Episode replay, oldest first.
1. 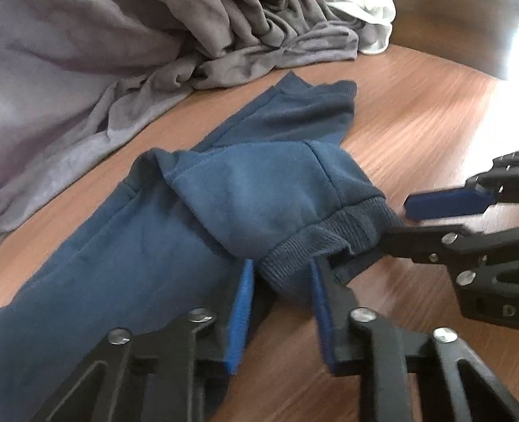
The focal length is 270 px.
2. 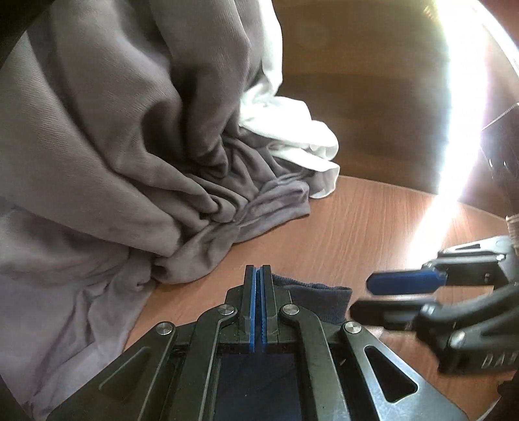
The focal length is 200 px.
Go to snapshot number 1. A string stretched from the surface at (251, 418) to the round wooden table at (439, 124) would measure 28.8 cm.
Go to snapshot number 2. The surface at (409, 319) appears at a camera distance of 7.5 cm.
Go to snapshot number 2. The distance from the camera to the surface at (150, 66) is 7.4 cm.
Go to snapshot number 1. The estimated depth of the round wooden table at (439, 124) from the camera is 22.1 cm.
